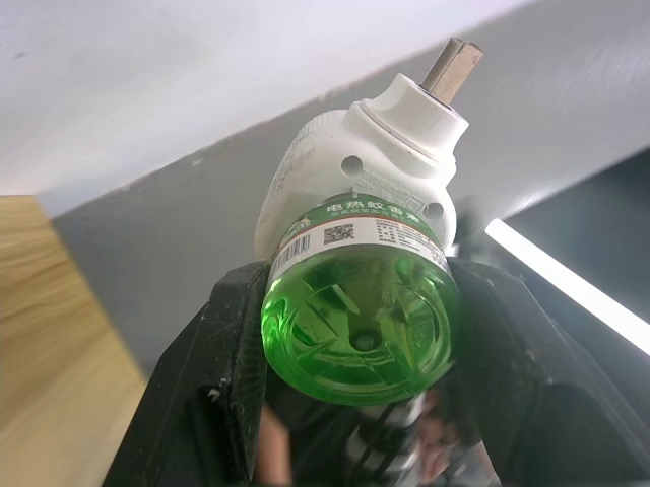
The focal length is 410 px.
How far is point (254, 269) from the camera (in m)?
0.090
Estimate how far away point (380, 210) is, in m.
0.084
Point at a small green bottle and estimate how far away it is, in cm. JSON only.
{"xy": [360, 308], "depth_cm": 7.8}
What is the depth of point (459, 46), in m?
0.102
